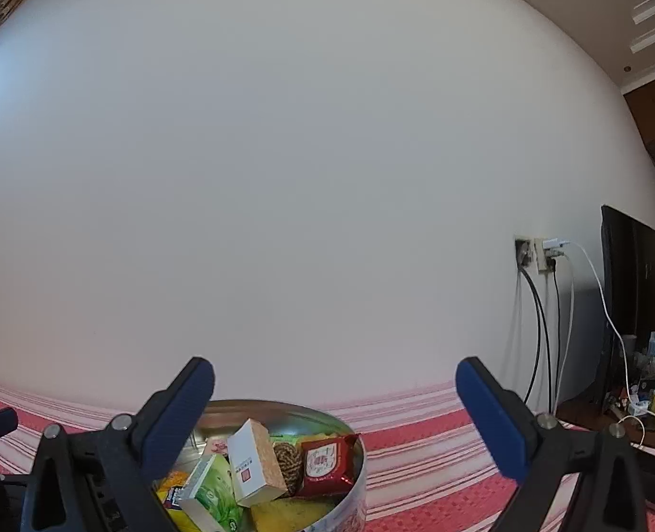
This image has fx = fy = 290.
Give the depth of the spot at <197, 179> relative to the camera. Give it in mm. 458mm.
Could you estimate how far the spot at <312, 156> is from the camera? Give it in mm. 519mm.
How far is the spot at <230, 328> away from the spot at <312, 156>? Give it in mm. 337mm.
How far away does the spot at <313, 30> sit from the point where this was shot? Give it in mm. 540mm.
